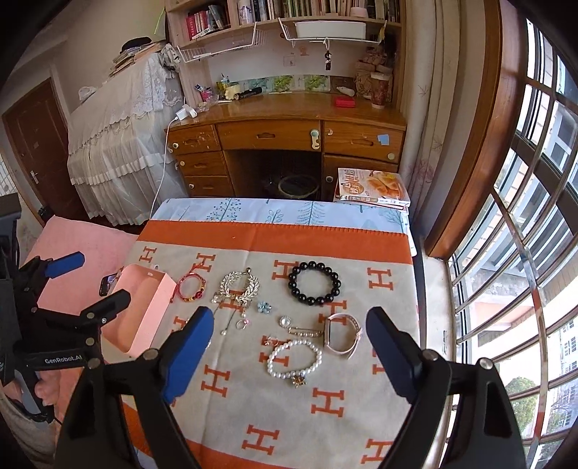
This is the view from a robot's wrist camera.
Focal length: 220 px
**Need depth of the surface at column 246, row 95 from the camera.**
107.0 centimetres.

**Is the surface at column 233, row 257 located more distant from the camera compared to the surface at column 172, row 407? Reply YES or NO.**
YES.

**Depth reading at the surface at column 332, row 154?**
88.1 centimetres.

**Given the surface at column 397, row 140 and the surface at column 355, row 317, return the one closer to the camera.**
The surface at column 355, row 317.

**At what distance from the camera does the surface at column 398, row 213 appear?**
47.8 centimetres.

